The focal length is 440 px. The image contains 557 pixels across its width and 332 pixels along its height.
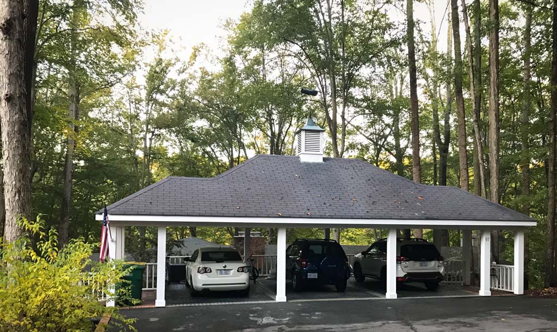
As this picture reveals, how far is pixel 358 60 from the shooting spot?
24.3 metres

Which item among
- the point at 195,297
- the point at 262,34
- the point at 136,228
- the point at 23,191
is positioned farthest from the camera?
the point at 136,228

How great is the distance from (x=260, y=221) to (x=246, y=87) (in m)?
15.7

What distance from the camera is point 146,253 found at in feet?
59.4

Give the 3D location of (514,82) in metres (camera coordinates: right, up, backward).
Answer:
(10.46, 3.70, -19.61)

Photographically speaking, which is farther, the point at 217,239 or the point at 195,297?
the point at 217,239

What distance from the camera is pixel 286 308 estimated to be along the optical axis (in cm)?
1103

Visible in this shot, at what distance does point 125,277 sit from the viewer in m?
11.4

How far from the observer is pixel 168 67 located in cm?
2930

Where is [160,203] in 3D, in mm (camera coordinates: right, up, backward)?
(-3089, -987, -11539)

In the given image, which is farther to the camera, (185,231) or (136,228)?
(185,231)

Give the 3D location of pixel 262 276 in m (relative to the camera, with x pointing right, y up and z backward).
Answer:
(-0.66, -4.55, -18.17)

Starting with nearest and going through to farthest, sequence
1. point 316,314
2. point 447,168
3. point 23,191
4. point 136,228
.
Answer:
point 23,191 → point 316,314 → point 136,228 → point 447,168

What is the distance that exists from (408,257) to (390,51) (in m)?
17.3

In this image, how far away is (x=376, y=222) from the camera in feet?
40.9

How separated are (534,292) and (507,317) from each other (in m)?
4.72

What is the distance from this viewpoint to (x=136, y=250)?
18344 mm

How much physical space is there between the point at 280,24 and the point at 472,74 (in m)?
10.2

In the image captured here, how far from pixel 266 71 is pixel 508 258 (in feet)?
62.1

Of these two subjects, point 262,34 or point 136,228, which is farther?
point 136,228

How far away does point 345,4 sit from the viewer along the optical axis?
968 inches

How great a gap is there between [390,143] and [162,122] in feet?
50.6

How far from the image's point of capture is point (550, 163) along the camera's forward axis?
14.5 meters
